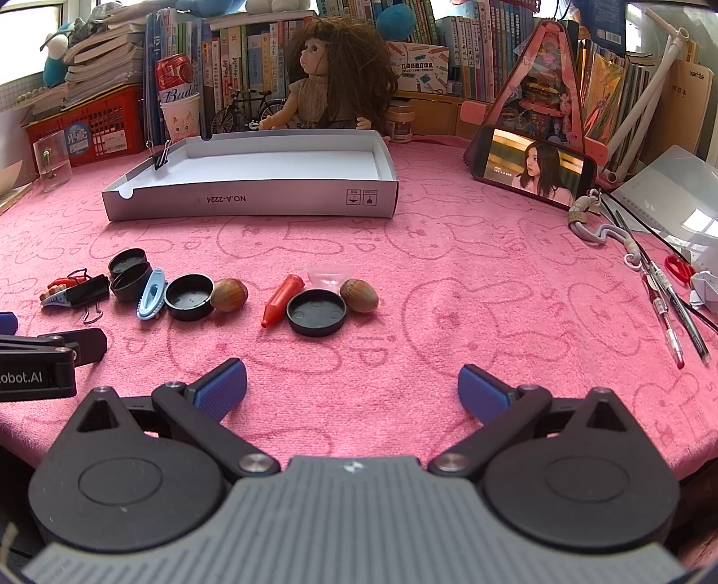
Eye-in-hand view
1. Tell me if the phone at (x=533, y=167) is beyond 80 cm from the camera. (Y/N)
N
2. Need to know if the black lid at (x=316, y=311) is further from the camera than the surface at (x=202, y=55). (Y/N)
N
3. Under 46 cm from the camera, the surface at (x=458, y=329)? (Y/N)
Y
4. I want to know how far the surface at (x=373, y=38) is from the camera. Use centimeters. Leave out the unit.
40.0
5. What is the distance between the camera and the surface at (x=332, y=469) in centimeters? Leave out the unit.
5.5
